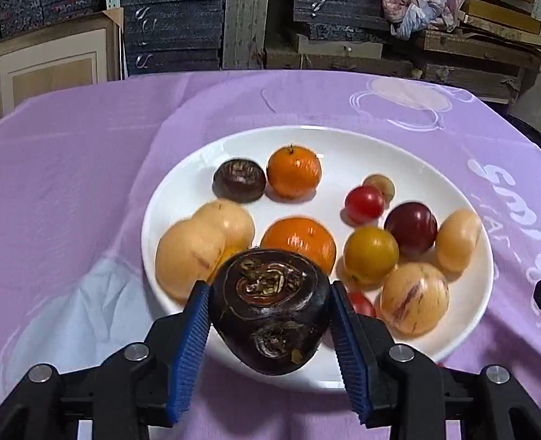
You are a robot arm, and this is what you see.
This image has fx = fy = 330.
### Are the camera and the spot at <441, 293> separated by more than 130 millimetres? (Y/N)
Y

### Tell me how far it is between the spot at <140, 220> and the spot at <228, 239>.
Just about 86 millimetres.

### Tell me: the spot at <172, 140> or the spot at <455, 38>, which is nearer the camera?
Looks like the spot at <172, 140>.

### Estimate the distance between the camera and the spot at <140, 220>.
Depth: 248 millimetres.

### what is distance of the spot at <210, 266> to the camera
It's 174 millimetres away.

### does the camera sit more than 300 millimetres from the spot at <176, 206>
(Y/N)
N

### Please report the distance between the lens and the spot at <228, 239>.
It's 210 millimetres away.

